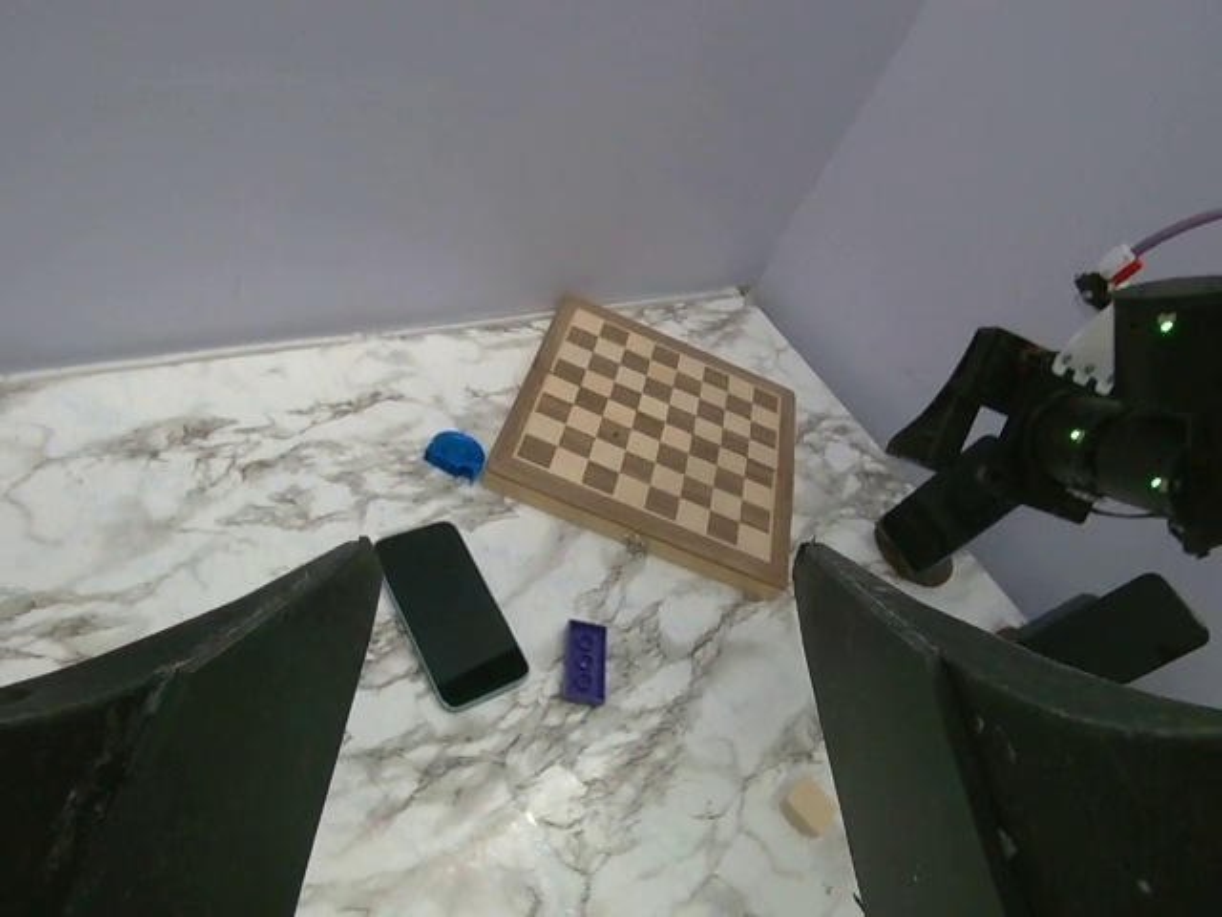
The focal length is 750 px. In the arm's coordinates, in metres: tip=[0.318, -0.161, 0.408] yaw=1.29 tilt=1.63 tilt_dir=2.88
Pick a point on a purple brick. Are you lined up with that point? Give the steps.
Purple brick: pixel (587, 639)
Going straight down, the gripper lands: below the picture
Gap right in the picture ≈ 0.117 m
Gap up in the picture ≈ 0.215 m
Picture right, in the arm's axes = (cos(yaw), sin(yaw)) = (cos(1.29), sin(1.29)) = (0.277, 0.961)
Picture up, in the arm's axes = (-sin(yaw), cos(yaw)) = (-0.961, 0.277)
Move = gap right × picture right + gap up × picture up = 0.117 × (0.277, 0.961) + 0.215 × (-0.961, 0.277) = (-0.174, 0.172) m
New position = tip + move = (0.318, -0.161) + (-0.174, 0.172) = (0.144, 0.011) m
Distance to move = √((-0.174)² + 0.172²) = 0.245 m
Lined up (within 0.02 m)? 0.245 ≥ 0.02, so no
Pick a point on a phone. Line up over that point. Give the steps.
Phone: pixel (472, 660)
Going straight down, the gripper lands: below the picture
Gap right in the picture ≈ 0.032 m
Gap up in the picture ≈ 0.182 m
Picture right, in the arm's axes = (cos(yaw), sin(yaw)) = (cos(1.29), sin(1.29)) = (0.277, 0.961)
Picture up, in the arm's axes = (-sin(yaw), cos(yaw)) = (-0.961, 0.277)
Move = gap right × picture right + gap up × picture up = 0.032 × (0.277, 0.961) + 0.182 × (-0.961, 0.277) = (-0.166, 0.081) m
New position = tip + move = (0.318, -0.161) + (-0.166, 0.081) = (0.152, -0.080) m
Distance to move = √((-0.166)² + 0.081²) = 0.185 m
Lined up before moving (within 0.02 m)? 0.185 ≥ 0.02, so no
